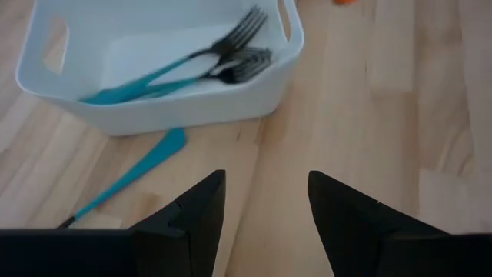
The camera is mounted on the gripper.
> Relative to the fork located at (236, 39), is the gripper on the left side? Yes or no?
no
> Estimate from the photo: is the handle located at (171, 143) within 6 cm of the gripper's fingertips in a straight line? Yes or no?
no
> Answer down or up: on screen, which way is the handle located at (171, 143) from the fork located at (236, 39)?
down
